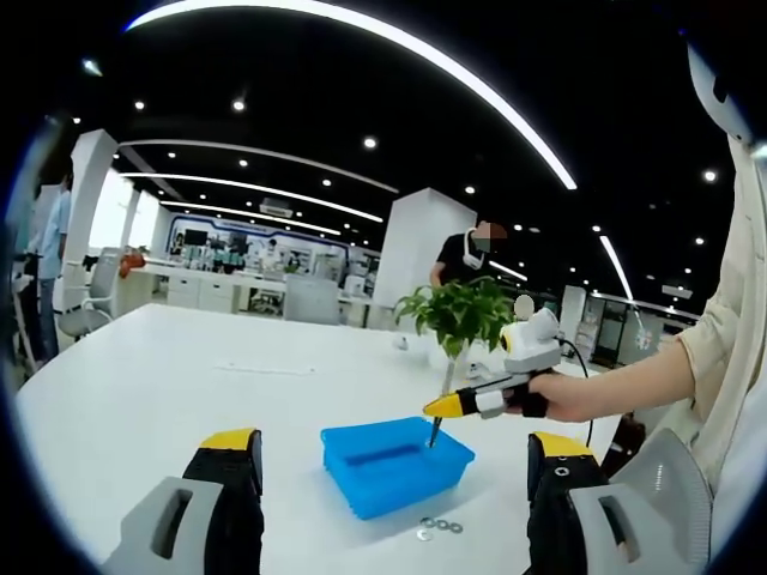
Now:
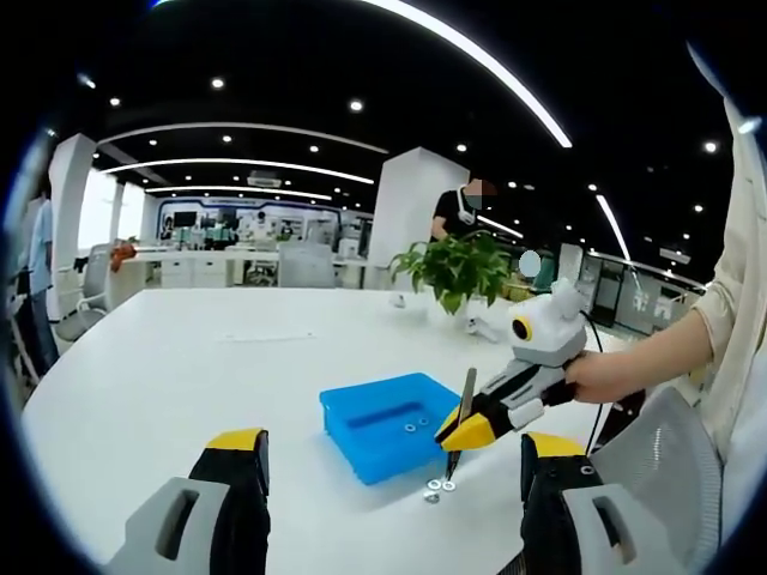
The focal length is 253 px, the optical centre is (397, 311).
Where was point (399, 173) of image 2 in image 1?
[408, 212]
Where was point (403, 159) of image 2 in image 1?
[412, 199]
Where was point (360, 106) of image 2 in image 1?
[373, 143]
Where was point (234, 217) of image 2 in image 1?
[244, 242]
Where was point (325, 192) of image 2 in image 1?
[335, 226]
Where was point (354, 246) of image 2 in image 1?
[360, 283]
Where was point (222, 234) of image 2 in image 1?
[231, 257]
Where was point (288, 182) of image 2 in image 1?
[299, 214]
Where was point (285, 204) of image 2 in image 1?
[295, 235]
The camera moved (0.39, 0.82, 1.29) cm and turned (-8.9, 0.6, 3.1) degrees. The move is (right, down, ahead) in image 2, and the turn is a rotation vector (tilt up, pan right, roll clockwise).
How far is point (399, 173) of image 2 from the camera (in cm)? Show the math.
Match in image 1: (408, 212)
Lens distortion: too large to triangulate
Depth ≈ 321.8 cm
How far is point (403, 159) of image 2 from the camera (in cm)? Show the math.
Match in image 1: (412, 199)
Lens distortion: too large to triangulate
Depth ≈ 315.6 cm
